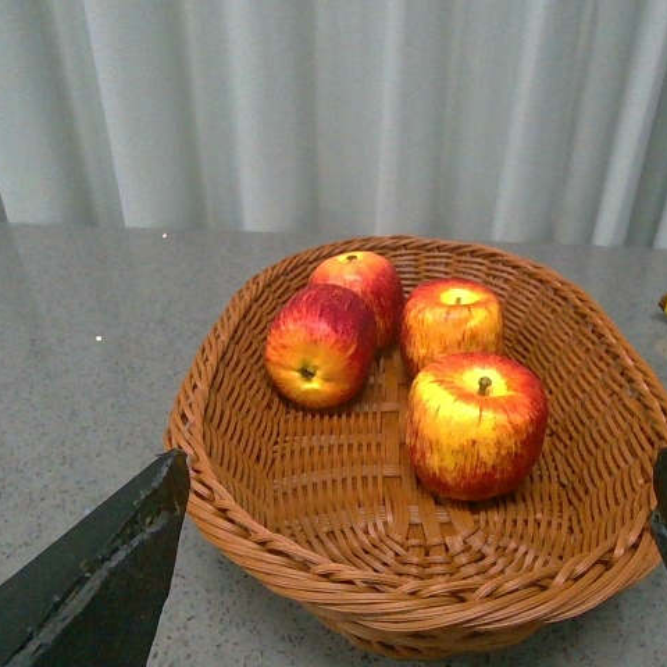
hand-cam up/down offset from the gripper's centerline to the apple basket near (418, 612): 8.5 cm down.
